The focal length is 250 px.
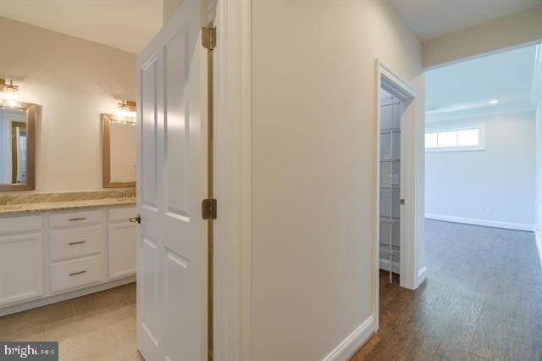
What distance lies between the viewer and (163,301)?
138 centimetres

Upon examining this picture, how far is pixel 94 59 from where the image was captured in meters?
2.84

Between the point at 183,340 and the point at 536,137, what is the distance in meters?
6.78

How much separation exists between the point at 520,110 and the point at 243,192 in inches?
268

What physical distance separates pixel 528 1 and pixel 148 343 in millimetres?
3772

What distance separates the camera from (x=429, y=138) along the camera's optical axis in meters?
6.45

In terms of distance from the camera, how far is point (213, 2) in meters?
1.04

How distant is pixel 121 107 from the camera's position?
3014mm

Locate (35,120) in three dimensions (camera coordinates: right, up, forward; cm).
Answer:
(-237, 60, 248)

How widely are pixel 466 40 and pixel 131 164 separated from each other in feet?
12.7

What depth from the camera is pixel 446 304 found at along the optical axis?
2.29 metres

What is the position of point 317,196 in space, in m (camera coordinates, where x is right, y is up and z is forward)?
(0.25, -0.09, 1.36)

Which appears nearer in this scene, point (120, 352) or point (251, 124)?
point (251, 124)

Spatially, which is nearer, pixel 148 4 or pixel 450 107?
pixel 148 4

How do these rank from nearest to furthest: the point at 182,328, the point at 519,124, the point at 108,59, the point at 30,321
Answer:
1. the point at 182,328
2. the point at 30,321
3. the point at 108,59
4. the point at 519,124

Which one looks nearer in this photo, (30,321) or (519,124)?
(30,321)

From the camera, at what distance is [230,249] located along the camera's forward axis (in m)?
0.98

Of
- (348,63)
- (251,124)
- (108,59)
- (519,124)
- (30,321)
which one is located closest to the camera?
(251,124)

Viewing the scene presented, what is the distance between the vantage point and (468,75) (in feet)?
11.8

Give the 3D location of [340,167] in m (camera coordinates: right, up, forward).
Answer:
(0.43, 0.08, 1.53)

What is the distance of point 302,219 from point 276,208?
0.20 meters

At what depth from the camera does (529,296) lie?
2.43 metres

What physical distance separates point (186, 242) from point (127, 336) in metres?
1.32
